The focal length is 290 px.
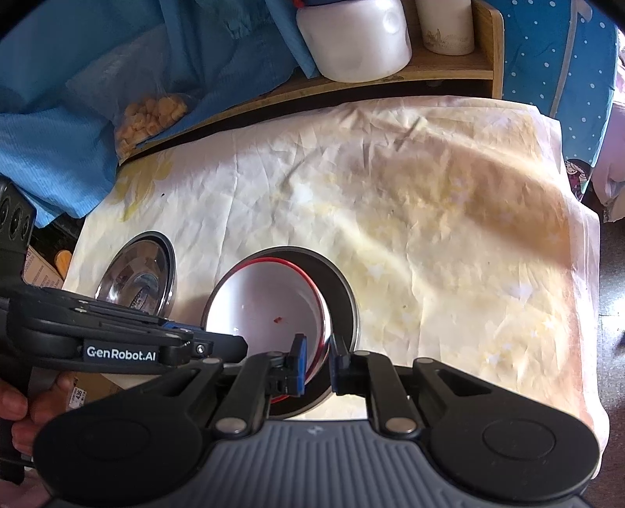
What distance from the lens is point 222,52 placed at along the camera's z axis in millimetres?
322

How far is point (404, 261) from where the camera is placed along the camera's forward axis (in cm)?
23.8

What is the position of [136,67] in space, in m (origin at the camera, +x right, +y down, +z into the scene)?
(-0.298, -0.341, 0.322)

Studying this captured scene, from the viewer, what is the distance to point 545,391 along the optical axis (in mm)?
152

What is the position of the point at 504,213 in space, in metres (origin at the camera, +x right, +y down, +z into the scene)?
(0.163, -0.050, 0.210)

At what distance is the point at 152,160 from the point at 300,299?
409 millimetres

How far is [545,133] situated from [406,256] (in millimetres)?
215

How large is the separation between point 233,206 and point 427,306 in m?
0.245

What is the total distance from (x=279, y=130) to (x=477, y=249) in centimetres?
26.0

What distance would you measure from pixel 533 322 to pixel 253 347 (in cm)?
20.9

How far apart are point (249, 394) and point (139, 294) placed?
335 mm

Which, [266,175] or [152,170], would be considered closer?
[266,175]

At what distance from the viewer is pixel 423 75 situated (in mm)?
249

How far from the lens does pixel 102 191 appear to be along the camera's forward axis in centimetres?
44.6

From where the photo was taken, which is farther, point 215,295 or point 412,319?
point 412,319

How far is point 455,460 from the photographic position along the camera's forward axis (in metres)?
0.043

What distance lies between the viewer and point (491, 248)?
0.213 meters

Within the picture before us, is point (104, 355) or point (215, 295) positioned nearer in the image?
point (104, 355)

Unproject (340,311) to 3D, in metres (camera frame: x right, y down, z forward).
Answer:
(0.015, 0.024, 0.175)

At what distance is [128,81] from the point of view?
0.340 meters

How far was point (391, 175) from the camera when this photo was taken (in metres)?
0.268

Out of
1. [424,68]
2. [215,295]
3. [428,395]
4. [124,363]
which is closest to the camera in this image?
[428,395]

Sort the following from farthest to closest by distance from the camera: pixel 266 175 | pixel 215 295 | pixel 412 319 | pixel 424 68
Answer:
1. pixel 266 175
2. pixel 424 68
3. pixel 412 319
4. pixel 215 295
